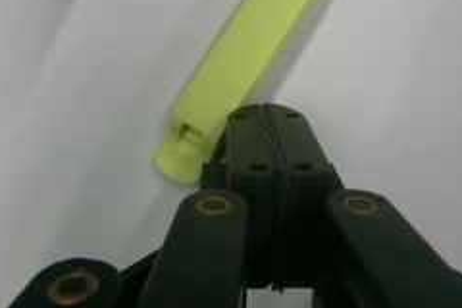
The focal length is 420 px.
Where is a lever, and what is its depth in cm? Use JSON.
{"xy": [245, 60], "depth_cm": 10.4}
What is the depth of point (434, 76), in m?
0.111
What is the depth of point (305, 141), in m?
0.087
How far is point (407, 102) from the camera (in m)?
0.111
